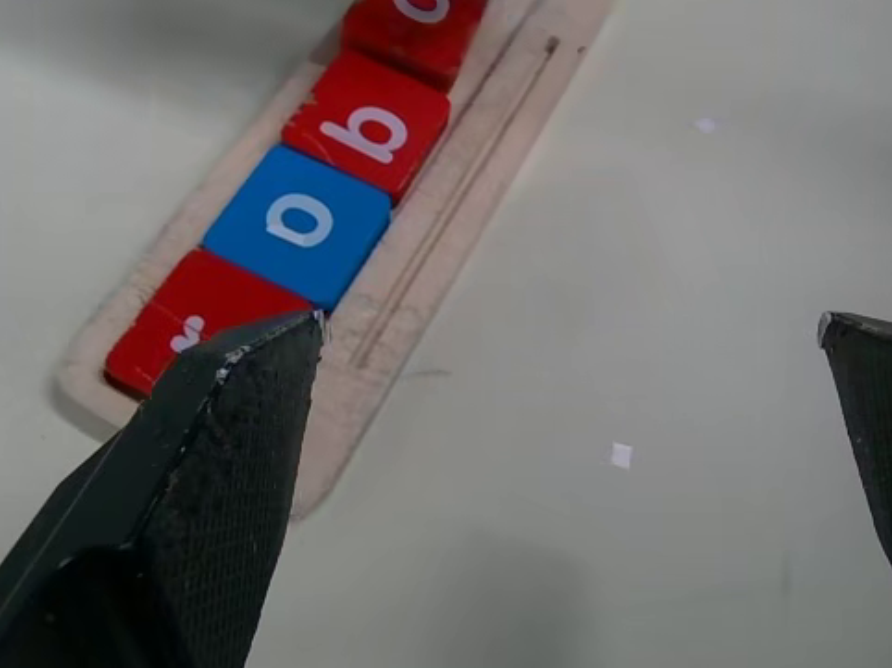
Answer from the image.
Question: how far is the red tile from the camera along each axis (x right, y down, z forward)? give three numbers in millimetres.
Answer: (-33, -38, 175)

